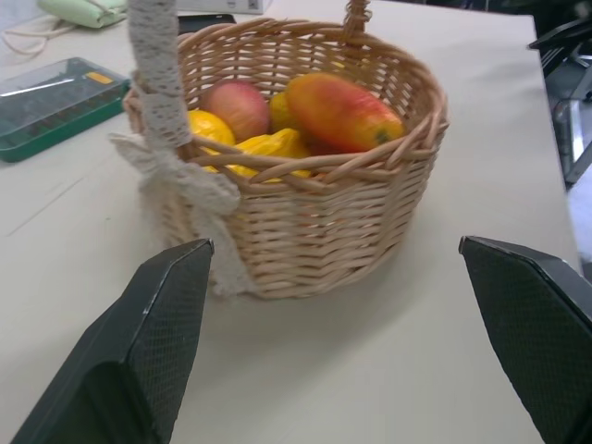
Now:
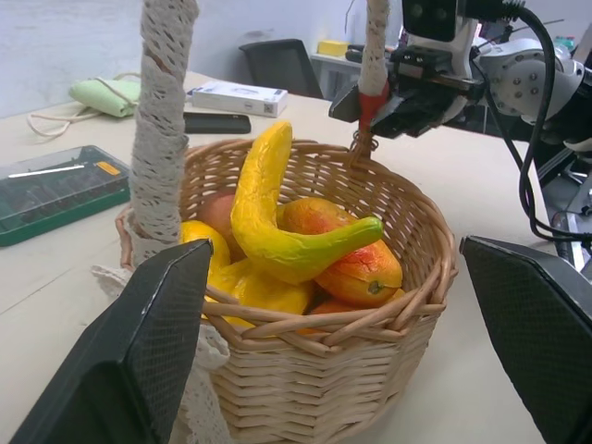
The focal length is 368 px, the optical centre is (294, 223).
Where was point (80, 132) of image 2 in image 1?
[60, 47]
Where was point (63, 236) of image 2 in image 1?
[71, 146]
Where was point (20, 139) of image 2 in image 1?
[0, 59]
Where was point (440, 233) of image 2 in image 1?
[432, 92]
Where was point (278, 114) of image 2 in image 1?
[264, 10]
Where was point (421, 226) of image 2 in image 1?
[416, 93]
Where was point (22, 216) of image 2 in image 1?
[27, 131]
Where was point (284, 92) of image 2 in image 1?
out of view
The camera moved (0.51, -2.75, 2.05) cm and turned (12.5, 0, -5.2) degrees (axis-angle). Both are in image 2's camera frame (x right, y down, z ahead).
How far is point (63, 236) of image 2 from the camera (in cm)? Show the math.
In image 1: (71, 146)
Lens distortion: small
Without the rotation = (71, 146) rotated by (-12.5, 0, 5.2) degrees = (81, 208)
Shift in y = 208 - 236 = -28 px
Pixels from centre = 208 - 223 = -15 px
Depth = (focal length * move down - pixels from centre * move ahead) / shift = (368 * (-2.75) - (-15) * 2.05) / (-28) = (-1012 - (-30.75)) / (-28) = -981.25 / (-28) = 35.0 cm
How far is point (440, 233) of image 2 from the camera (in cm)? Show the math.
In image 1: (432, 92)
Lens distortion: small
Without the rotation = (432, 92) rotated by (-12.5, 0, 5.2) degrees = (433, 189)
Shift in y = 189 - 233 = -44 px
Pixels from centre = 189 - 223 = -34 px
Depth = (focal length * move down - pixels from centre * move ahead) / shift = (368 * (-2.75) - (-34) * 2.05) / (-44) = (-1012 - (-69.7)) / (-44) = -942.3 / (-44) = 21.4 cm
